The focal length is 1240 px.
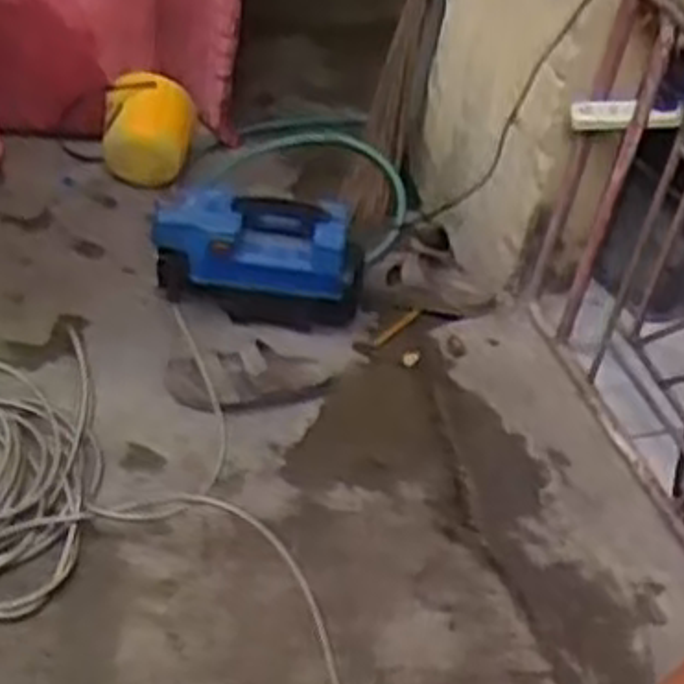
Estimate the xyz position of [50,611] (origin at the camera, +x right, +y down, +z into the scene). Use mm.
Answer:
(-367, 340, 1533)

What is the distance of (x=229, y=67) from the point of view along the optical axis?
2259 millimetres

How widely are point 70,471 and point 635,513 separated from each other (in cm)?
78.1

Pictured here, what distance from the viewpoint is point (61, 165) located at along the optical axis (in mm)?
2219

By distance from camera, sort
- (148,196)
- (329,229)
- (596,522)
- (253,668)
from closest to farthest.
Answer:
(253,668)
(596,522)
(329,229)
(148,196)

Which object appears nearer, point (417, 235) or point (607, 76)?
point (607, 76)

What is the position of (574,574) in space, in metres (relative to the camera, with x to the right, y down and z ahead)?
(0.312, 0.314, 1.694)

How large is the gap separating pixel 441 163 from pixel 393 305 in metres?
0.295

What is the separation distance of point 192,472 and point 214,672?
32.5cm

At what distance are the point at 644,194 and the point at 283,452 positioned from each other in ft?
2.159

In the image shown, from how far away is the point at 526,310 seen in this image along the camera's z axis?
80.06 inches

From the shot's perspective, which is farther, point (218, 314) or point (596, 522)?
point (218, 314)

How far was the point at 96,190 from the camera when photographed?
220.0 cm

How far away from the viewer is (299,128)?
2423 mm

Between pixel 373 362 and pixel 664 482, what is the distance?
1.580 feet

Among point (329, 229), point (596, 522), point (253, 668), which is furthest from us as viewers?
point (329, 229)

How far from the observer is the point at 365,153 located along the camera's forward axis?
7.425ft

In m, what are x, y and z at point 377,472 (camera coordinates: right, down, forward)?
(0.049, 0.190, 1.794)

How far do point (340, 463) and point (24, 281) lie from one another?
0.613 metres

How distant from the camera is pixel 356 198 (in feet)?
7.482

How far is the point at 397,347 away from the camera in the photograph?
6.635ft

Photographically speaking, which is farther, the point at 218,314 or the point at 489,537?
the point at 218,314

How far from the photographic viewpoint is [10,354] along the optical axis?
1842mm
